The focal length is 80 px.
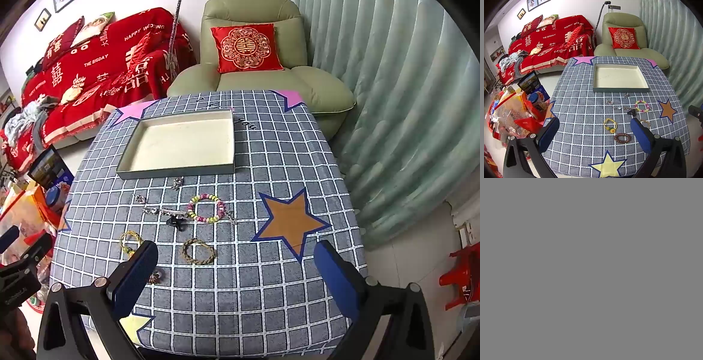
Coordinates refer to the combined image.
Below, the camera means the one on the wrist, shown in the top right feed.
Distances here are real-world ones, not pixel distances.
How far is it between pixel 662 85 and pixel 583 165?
615 millimetres

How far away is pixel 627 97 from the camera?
38.5cm

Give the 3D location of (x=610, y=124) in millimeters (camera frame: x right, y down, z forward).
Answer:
(65, 120, 315)

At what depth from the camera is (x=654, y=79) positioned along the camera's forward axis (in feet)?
1.502

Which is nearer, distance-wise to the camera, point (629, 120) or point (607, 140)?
point (607, 140)

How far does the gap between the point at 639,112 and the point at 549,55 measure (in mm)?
1323

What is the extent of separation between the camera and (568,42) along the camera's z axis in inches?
42.88

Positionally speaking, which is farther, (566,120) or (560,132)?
(566,120)

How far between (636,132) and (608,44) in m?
1.237

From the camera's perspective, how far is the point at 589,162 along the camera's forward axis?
0.224 metres

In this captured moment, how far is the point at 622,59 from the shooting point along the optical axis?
614mm

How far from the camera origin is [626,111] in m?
0.341

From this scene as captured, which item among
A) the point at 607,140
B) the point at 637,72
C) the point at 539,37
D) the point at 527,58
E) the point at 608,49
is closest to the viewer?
the point at 607,140

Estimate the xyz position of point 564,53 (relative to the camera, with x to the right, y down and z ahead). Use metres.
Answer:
(-0.407, -0.558, 1.023)

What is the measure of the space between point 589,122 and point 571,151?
14.0cm

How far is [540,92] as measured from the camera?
23.67 inches

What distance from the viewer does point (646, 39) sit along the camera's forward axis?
3.484 feet
